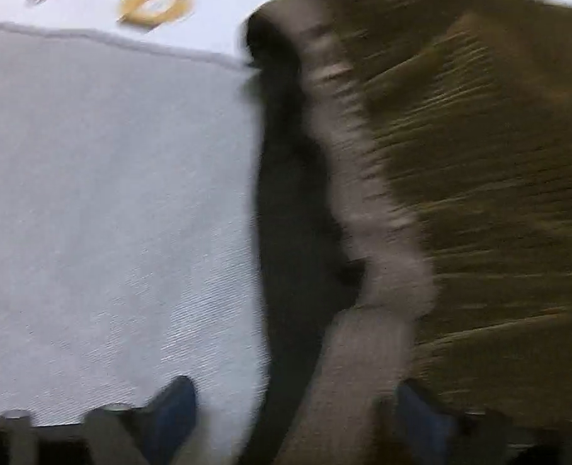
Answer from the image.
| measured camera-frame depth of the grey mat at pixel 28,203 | 25.8 cm. |
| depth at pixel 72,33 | 32.2 cm. |
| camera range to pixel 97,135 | 27.5 cm. |
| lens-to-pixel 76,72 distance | 30.2 cm. |
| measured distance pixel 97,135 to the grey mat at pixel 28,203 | 6.1 cm. |
